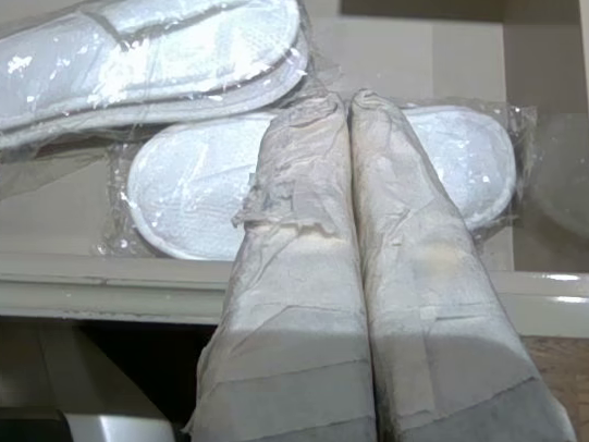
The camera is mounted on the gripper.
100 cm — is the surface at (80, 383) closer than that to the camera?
yes

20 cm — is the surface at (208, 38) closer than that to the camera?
no

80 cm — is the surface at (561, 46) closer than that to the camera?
yes

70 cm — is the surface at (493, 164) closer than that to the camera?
yes

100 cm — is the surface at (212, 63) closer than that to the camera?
yes

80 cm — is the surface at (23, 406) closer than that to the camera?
yes

